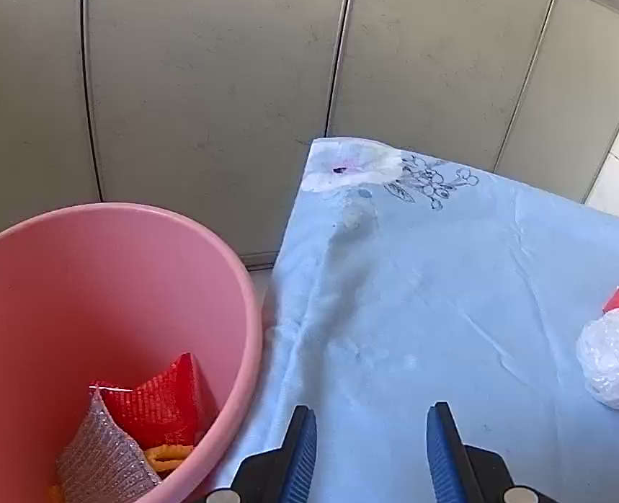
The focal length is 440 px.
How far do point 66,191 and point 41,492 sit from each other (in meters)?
0.537

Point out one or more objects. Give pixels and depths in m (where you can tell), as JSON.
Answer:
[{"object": "mesh scrap", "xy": [101, 463]}, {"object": "pink bin", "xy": [18, 323], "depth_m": 0.272}]

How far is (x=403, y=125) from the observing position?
2.578 feet

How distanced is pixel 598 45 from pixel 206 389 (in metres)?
0.982

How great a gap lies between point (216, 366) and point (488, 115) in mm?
755

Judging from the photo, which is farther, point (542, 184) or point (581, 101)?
point (542, 184)

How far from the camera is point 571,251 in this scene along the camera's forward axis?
0.310 metres

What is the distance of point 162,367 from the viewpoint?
345 millimetres

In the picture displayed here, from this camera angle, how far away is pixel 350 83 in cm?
70.9

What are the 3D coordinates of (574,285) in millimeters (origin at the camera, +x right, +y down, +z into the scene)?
(190, 21, 280)

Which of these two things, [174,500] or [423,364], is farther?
[423,364]

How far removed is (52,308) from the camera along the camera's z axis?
0.960 ft

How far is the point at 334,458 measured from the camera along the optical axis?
17.2 cm

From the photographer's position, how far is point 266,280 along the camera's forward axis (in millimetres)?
900

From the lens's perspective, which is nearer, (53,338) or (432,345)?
(432,345)

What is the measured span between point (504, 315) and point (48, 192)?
0.722 metres

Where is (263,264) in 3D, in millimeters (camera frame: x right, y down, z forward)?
(-95, 25, 914)

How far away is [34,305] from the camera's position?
28.1cm
